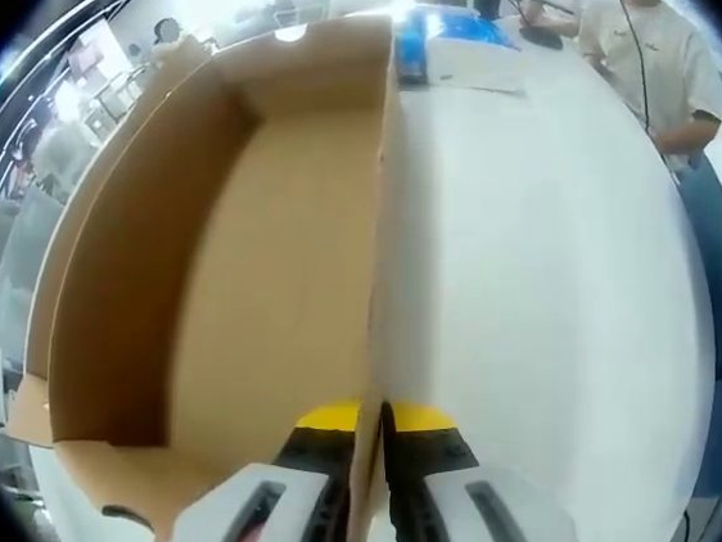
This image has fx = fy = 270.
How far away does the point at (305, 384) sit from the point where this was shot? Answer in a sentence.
It's roughly 130 mm from the lens.
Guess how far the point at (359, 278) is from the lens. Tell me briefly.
150 mm.
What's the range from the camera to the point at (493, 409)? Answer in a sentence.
Its depth is about 111 mm.
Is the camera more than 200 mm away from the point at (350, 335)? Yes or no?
no
